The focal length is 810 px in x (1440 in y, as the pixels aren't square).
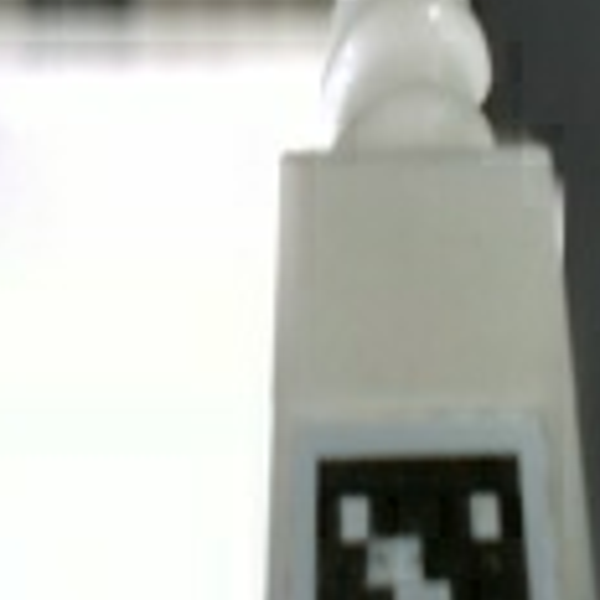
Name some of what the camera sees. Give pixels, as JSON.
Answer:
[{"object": "rounded peg", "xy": [400, 33]}]

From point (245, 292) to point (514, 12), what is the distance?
0.08m

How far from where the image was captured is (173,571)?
0.23 m

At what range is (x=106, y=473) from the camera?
0.729 feet

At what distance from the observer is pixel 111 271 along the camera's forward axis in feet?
0.69

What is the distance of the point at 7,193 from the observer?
20.3 centimetres

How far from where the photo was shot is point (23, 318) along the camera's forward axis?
210 mm

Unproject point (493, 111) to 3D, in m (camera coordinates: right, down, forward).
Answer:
(0.050, -0.028, 0.209)

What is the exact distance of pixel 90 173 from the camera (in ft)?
0.67

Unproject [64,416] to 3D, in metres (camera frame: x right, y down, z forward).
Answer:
(-0.061, 0.017, 0.217)

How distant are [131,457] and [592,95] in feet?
0.44

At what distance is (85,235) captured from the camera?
206mm

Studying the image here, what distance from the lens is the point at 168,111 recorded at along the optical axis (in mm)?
201

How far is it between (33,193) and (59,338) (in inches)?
0.87

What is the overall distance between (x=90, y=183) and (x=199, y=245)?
0.089 ft
